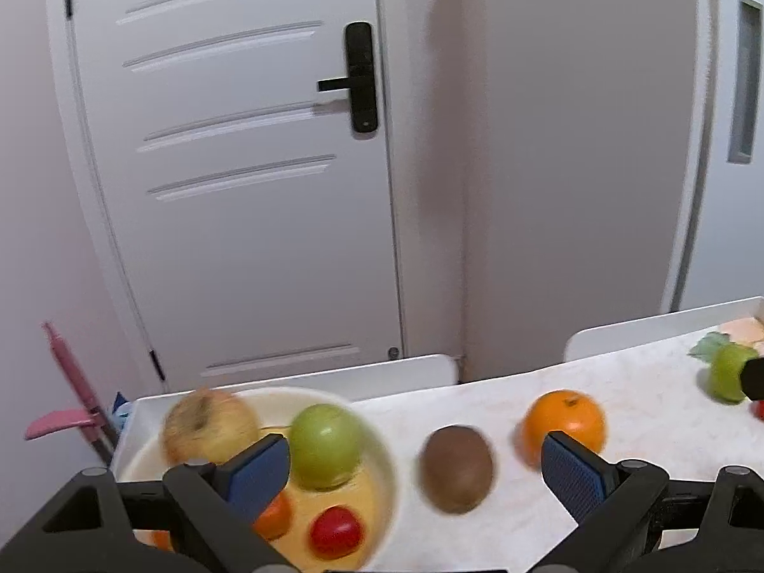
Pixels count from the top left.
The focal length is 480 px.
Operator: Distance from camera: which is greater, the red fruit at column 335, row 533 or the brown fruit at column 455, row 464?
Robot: The brown fruit lies farther out.
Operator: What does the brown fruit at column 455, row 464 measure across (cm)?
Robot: About 5.1 cm, judging by the image.
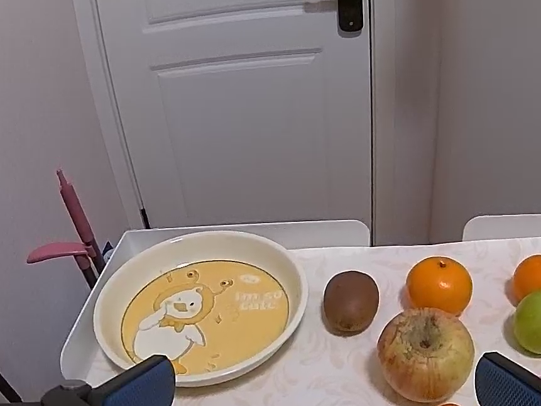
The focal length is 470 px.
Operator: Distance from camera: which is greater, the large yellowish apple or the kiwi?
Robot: The kiwi lies farther out.
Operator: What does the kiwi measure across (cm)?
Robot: About 5.0 cm, judging by the image.
